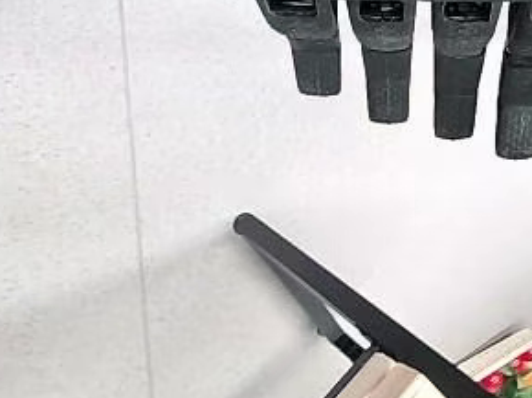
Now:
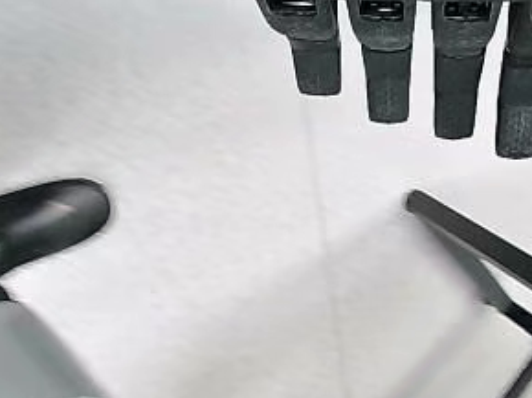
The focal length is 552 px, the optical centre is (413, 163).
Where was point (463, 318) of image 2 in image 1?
[291, 347]
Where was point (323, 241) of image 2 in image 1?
[139, 254]
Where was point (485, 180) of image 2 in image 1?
[318, 212]
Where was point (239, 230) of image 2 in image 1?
[43, 234]
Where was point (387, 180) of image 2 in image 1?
[216, 201]
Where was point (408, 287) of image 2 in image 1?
[230, 309]
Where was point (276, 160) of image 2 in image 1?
[92, 168]
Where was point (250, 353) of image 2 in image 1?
[43, 364]
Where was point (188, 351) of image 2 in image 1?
out of view
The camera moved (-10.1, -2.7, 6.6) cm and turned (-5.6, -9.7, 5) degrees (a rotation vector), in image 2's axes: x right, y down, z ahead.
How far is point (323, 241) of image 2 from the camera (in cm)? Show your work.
In image 1: (139, 254)
Lens distortion: small
Without the rotation = (139, 254) rotated by (5.6, 9.7, -5) degrees = (256, 213)
Disparity in x = 256 − 323 = -67 px
Pixels from centre = 256 − 413 = -157 px
Depth = (focal length × move right − pixels from centre × move ahead) ÷ disparity = (552 × (-10.1) − (-157) × 6.6) ÷ (-67) = (-5575.2 − (-1036.2)) ÷ (-67) = -4539 ÷ (-67) = 67.7 cm
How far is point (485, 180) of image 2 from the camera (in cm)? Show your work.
In image 1: (318, 212)
Lens distortion: small
Without the rotation = (318, 212) rotated by (5.6, 9.7, -5) degrees = (415, 161)
Disparity in x = 415 − 485 = -70 px
Pixels from centre = 415 − 413 = 2 px
Depth = (focal length × move right − pixels from centre × move ahead) ÷ disparity = (552 × (-10.1) − 2 × 6.6) ÷ (-70) = (-5575.2 − 13.2) ÷ (-70) = -5588.4 ÷ (-70) = 79.8 cm
